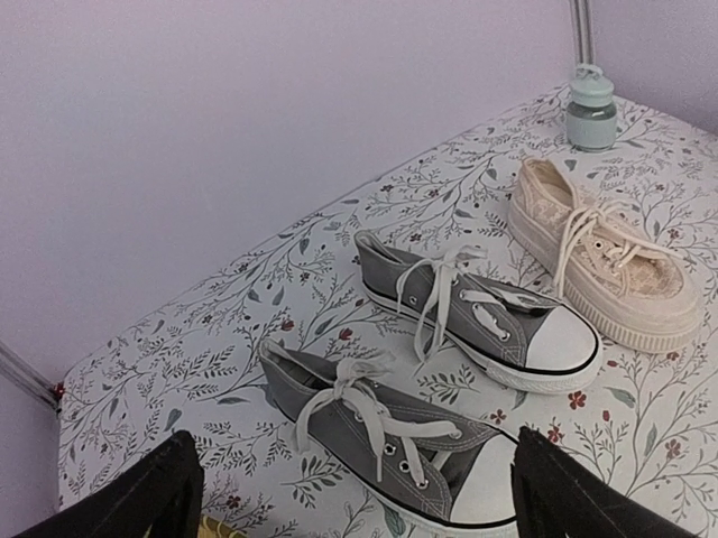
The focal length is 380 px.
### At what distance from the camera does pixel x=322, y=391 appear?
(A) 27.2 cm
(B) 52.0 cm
(A)

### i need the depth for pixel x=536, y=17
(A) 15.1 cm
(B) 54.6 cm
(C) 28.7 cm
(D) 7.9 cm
(B)

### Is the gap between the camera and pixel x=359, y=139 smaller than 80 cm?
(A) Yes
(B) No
(A)

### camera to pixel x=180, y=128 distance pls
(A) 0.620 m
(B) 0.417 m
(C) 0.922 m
(B)

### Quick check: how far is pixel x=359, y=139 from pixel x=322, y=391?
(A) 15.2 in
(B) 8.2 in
(A)

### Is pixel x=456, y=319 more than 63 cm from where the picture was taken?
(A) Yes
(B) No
(B)

